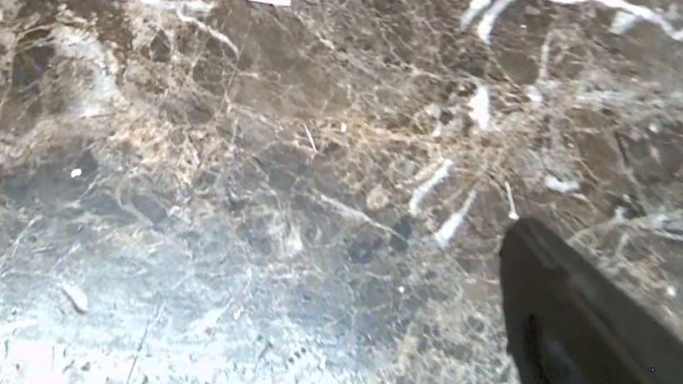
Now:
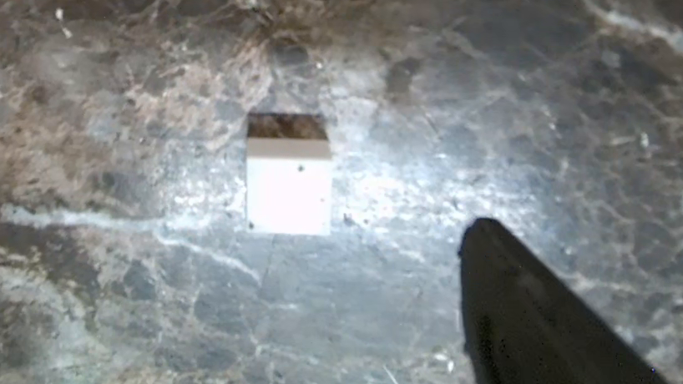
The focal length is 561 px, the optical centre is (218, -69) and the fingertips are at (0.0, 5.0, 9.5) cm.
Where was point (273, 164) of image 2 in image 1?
out of view
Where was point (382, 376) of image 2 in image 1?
[303, 133]
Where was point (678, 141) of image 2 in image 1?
out of view
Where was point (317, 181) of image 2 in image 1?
out of view
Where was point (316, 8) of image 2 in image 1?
out of view
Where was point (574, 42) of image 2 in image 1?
out of view
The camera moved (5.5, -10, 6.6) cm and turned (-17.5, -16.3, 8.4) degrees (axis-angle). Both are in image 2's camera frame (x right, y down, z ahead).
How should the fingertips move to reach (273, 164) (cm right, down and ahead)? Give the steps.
In image 1: out of view, so can't triangulate
Estimated depth ≈ 11.3 cm
Right of the camera ≈ 1.1 cm
Down from the camera ≈ 4.4 cm
From the fingertips = (right, down, depth) - fingertips = (1.1, 4.4, 11.3) - (0.0, 5.0, 9.5) = (1.1, -0.6, 1.8) cm
Between the fingers? no
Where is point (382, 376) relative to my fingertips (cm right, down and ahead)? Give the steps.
In image 1: (303, 133)
Lens distortion: small
Without the rotation = (303, 133) rotated by (17.5, 16.3, -8.4) degrees = (487, -64)
Parallax in y = -64 - 376 = -440 px
Pixels from centre = -64 - (-69) = 5 px
Depth = (focal length · move down - pixels from centre · move ahead) / parallax = (561 · (-10) - 5 · 6.6) / (-440) = (-5610 - 33) / (-440) = -5643 / (-440) = 12.8 cm
Right of the camera ≈ 3.8 cm
Down from the camera ≈ 9.5 cm
From the fingertips = (right, down, depth) - fingertips = (3.8, 9.5, 12.8) - (0.0, 5.0, 9.5) = (3.8, 4.5, 3.3) cm
Between the fingers? no
